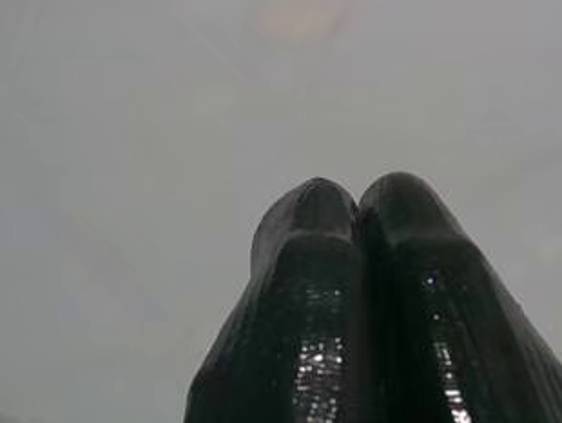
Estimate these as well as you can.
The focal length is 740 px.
### Figure out whether pixel (87, 178) or pixel (96, 276) is nearer the camera.
A) pixel (96, 276)
B) pixel (87, 178)
A) pixel (96, 276)

### So how far away from us is pixel (421, 68) in this picture?
A) 741mm
B) 1101mm
C) 498mm
D) 335mm
D) 335mm

### Pixel (178, 151) or pixel (232, 331): which one is nearer the camera?
A) pixel (232, 331)
B) pixel (178, 151)
A) pixel (232, 331)

### From this vantage point, how far off is pixel (0, 204)?
A) 580mm
B) 278mm
B) 278mm

